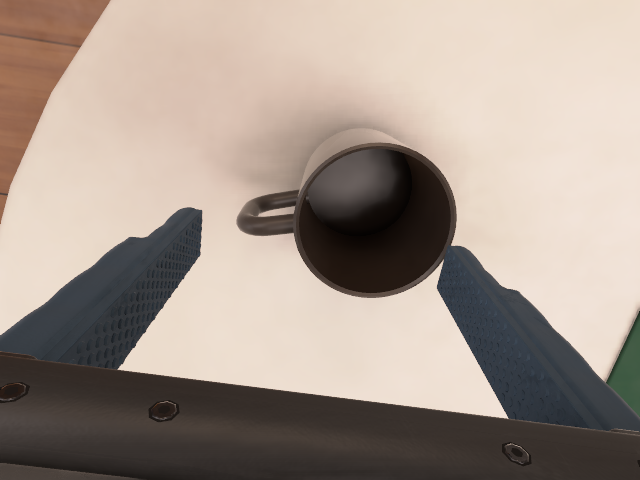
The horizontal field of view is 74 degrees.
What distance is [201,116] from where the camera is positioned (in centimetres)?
29.3

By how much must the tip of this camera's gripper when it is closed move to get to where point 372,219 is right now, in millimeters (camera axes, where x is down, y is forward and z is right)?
(-20, 99, 37)

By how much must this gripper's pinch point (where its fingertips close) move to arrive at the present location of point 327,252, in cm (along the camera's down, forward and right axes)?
(0.3, 5.5, 0.3)

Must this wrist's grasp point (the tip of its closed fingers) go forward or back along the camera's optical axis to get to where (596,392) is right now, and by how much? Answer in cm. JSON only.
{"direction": "back", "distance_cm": 10.0}

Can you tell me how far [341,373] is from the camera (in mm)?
366

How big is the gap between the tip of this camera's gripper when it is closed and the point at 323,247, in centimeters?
5.7

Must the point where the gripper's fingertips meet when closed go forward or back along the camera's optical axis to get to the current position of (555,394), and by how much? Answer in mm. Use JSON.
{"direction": "back", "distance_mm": 99}

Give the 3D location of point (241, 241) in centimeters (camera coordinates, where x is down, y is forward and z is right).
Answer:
(0.1, 32.4, -6.0)

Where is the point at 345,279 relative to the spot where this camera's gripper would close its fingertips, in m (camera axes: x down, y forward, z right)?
(0.018, 0.033, 0.013)

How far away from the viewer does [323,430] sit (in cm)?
6.9

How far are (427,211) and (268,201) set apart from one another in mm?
101

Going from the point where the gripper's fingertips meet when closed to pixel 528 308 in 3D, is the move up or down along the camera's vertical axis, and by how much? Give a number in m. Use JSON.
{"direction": "down", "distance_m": 0.019}

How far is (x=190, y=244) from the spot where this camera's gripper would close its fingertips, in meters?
0.063

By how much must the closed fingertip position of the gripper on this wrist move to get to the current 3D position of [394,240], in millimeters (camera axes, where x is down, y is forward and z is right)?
(-5, 76, 48)

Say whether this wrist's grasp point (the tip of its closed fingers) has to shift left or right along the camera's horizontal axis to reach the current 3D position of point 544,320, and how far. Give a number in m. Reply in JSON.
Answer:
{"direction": "right", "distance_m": 0.074}

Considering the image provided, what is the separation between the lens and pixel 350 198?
30.1 centimetres

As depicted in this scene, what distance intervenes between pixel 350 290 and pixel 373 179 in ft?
0.323

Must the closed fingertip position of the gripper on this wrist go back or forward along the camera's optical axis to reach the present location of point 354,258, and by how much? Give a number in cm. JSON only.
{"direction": "forward", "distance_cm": 6.5}

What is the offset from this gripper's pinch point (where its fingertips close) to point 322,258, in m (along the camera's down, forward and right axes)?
(0.006, 0.040, 0.000)

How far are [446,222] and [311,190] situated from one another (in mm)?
108
